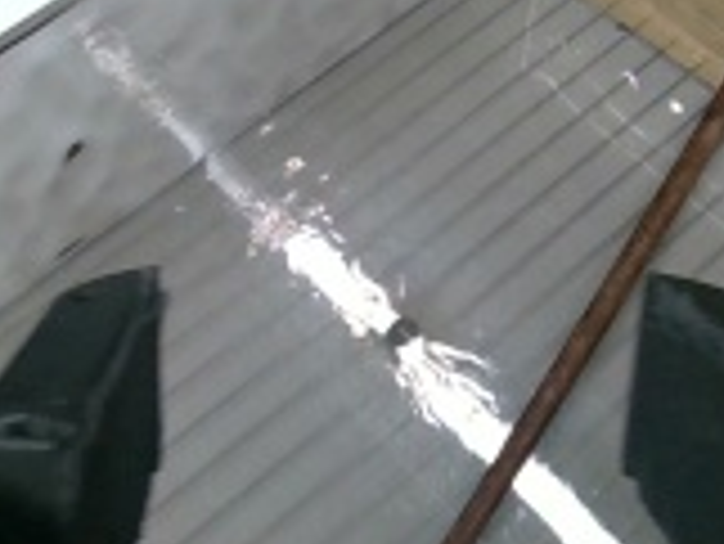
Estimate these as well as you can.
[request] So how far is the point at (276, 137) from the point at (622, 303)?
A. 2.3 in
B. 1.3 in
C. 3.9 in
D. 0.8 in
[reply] C
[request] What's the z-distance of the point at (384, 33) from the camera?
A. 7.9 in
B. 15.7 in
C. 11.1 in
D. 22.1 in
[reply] C
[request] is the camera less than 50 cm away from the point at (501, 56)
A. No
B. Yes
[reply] B
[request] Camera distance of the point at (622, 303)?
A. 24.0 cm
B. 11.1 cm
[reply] A
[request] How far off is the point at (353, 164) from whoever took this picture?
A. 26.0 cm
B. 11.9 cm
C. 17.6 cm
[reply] A
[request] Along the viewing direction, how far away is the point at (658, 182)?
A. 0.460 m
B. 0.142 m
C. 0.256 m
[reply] C
